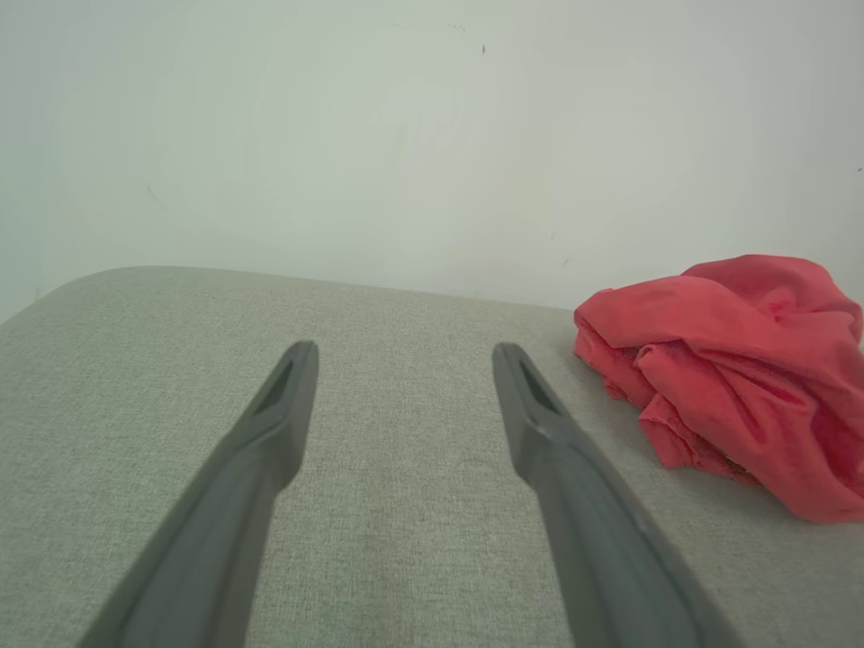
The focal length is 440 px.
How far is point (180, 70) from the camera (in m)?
0.52
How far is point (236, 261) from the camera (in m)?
0.64
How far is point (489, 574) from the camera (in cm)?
20.5
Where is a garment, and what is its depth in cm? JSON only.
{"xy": [723, 345], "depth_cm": 23.7}
